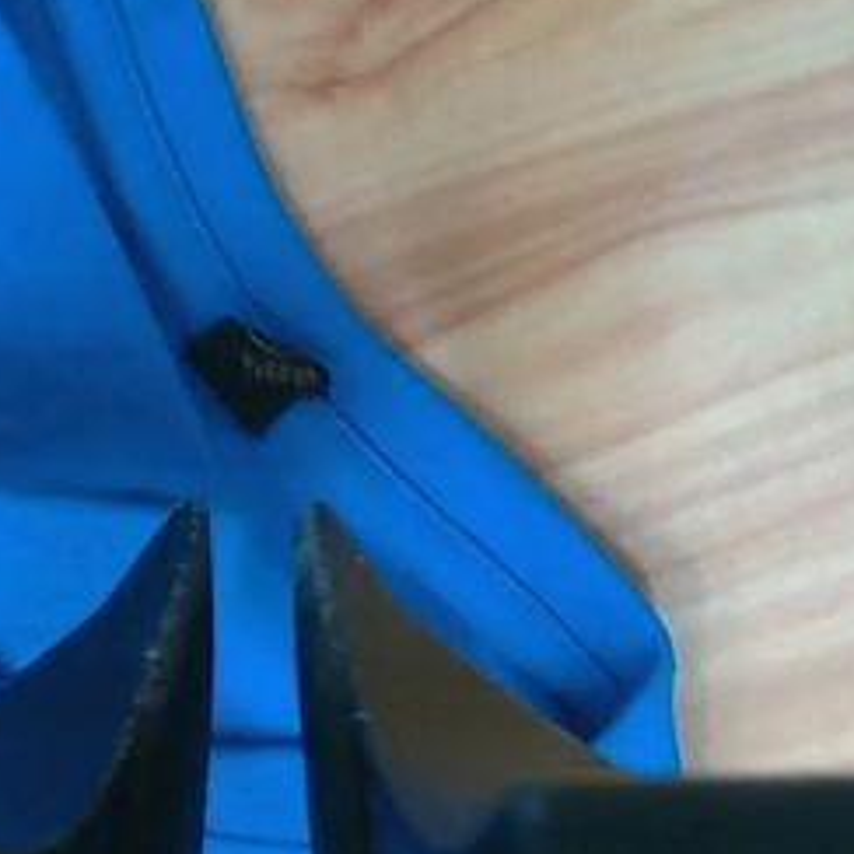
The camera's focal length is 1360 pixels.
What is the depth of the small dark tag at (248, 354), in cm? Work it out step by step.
Physical span ≈ 1.5 cm
Edge pixels: (221, 322), (289, 403)
Span in the image = √((289 − 221)² + (403 − 322)²) = 106 px
Depth = focal length × physical span / span in the image = 1360 × 1.5 / 106 = 19.2 cm
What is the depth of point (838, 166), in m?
0.183
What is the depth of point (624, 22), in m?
0.185
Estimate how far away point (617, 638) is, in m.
0.195
